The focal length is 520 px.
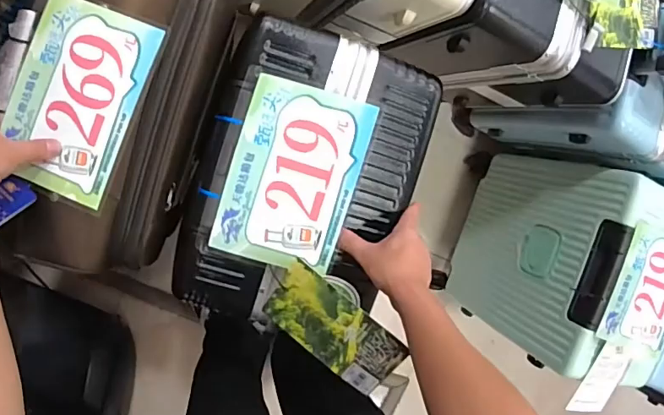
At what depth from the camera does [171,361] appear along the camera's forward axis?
1142mm

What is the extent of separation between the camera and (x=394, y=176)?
2.119 ft

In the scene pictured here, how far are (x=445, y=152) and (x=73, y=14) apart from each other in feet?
3.19

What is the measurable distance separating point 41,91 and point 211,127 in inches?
8.77

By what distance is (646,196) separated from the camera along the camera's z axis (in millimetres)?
764

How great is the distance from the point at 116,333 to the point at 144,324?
0.07 m

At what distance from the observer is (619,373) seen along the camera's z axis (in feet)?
2.63

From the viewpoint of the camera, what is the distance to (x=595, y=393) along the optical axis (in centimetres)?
79.4

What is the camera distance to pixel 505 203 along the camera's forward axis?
3.665ft

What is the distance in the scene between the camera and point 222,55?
2.079 feet

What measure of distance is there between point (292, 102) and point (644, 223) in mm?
620

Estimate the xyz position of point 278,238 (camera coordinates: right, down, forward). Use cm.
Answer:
(-6.0, 3.5, 58.7)

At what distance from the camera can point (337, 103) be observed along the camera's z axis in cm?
56.9

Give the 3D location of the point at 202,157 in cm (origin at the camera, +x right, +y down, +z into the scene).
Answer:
(-16.5, -6.4, 64.5)

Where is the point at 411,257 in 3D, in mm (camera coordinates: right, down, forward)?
(87, 55, 567)

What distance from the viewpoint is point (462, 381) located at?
43.1 centimetres
